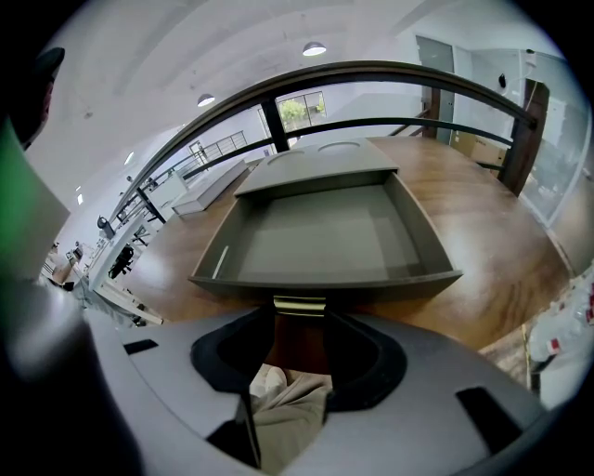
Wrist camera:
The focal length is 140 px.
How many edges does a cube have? A cube has twelve edges.
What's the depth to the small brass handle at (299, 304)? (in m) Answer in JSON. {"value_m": 0.080}
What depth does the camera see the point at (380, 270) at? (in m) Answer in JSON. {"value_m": 0.115}
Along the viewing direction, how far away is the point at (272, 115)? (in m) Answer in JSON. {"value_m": 0.464}
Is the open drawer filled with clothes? No, there are no clothes in the drawer.
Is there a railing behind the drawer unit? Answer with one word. Yes
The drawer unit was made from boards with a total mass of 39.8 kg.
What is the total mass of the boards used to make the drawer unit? 39.8 kg
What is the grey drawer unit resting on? A brown wooden surface
